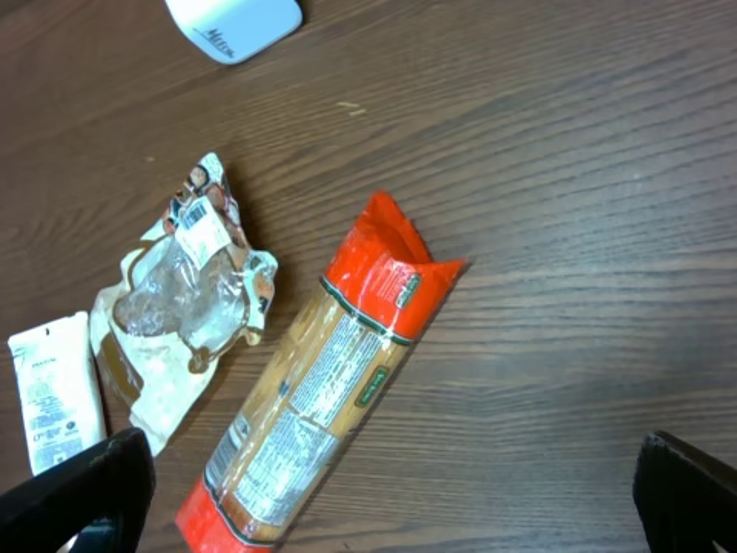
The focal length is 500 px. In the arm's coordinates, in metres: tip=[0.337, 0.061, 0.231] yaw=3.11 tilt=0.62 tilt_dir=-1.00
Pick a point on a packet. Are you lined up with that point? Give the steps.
Packet: at (186, 304)
Going straight down, the gripper lands at: (533, 354)
Error right in the picture ≈ -0.268 m
Error up in the picture ≈ 0.030 m
Picture right, in the arm's axes = (cos(yaw), sin(yaw)) = (cos(3.11), sin(3.11)) = (-1.000, 0.032)
Picture up, in the arm's axes = (-sin(yaw), cos(yaw)) = (-0.032, -1.000)
Move = error right * picture right + error up * picture up = -0.268 * (-1.000, 0.032) + 0.030 * (-0.032, -1.000) = (0.267, -0.039) m
New position = tip + move = (0.337, 0.061) + (0.267, -0.039) = (0.604, 0.022) m
Length of the move = sqrt(0.267^2 + (-0.039)^2) = 0.270 m
Lined up (within 0.02 m)? 0.270 >= 0.02, so no
